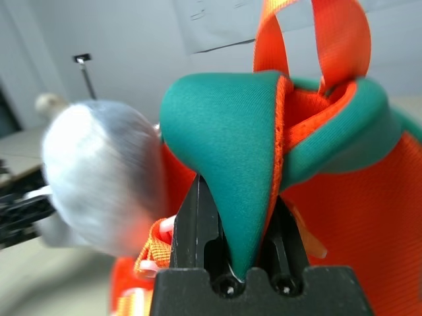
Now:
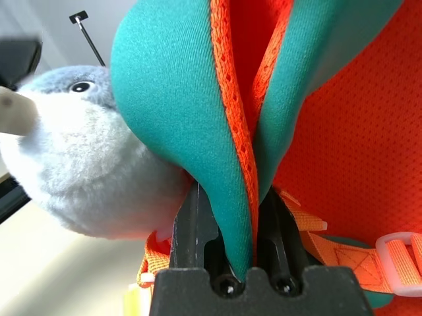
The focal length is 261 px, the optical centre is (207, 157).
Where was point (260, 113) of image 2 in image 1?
moved
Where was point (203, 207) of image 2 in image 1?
on the gripper
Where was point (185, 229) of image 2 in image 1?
on the gripper
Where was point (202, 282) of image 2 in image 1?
on the gripper
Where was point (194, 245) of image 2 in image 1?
on the gripper
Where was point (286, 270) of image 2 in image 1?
on the gripper
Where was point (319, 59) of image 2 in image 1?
on the gripper
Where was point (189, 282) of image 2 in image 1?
on the gripper
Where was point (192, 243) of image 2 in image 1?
on the gripper
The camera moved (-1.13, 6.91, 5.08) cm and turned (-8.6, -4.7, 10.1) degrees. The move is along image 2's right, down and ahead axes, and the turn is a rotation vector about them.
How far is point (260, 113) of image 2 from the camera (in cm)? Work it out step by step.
In image 1: it moved, so can't triangulate
Depth by eye ≈ 7.1 cm
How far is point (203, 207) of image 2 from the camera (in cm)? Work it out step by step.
In image 1: it moves with the camera, so can't triangulate
Depth by eye ≈ 8.7 cm
